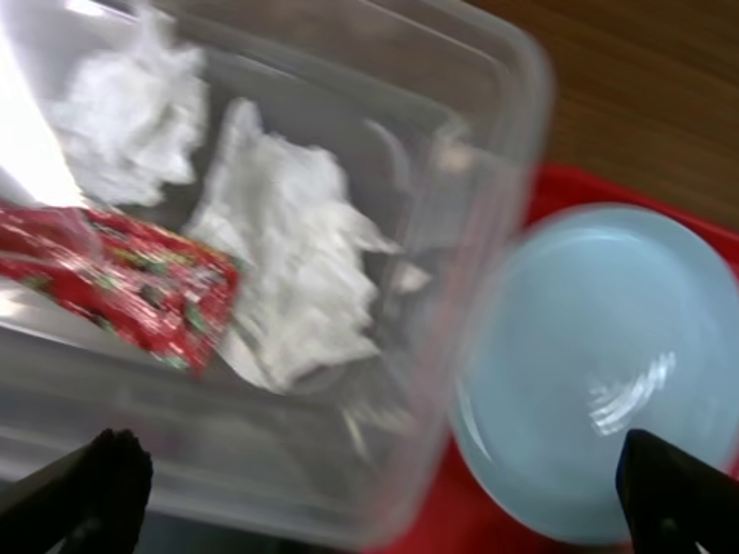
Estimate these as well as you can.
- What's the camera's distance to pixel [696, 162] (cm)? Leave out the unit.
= 29.5
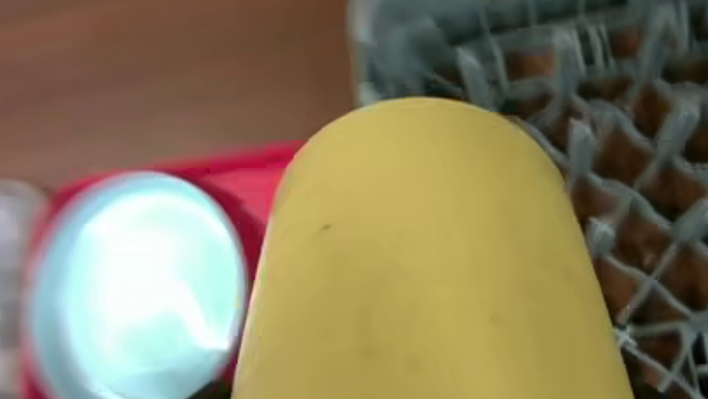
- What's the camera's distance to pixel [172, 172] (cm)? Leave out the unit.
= 46.6
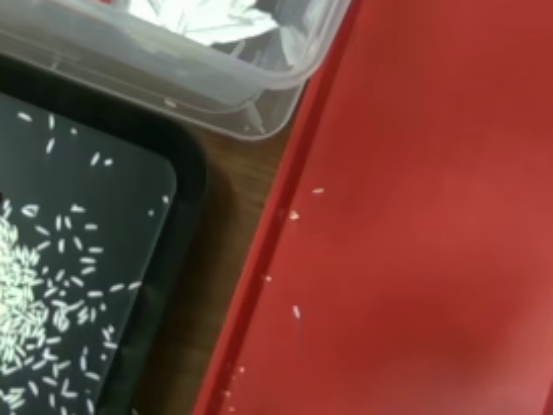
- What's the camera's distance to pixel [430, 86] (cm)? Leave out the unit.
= 36.3
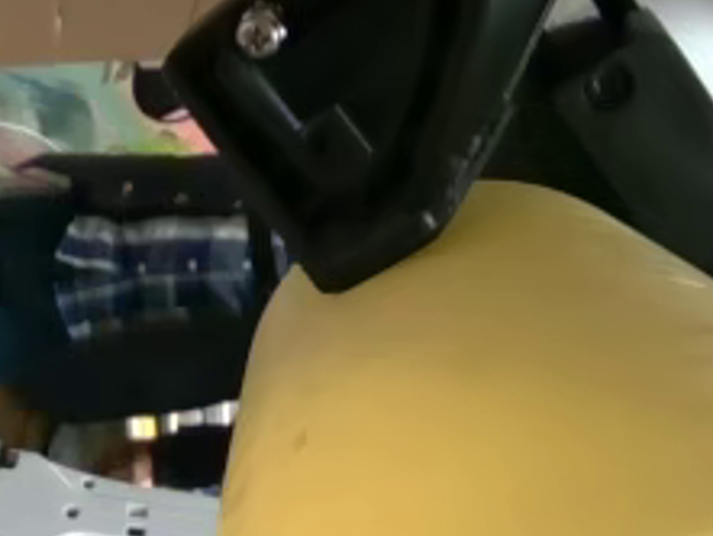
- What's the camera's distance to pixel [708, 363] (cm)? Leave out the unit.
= 8.3
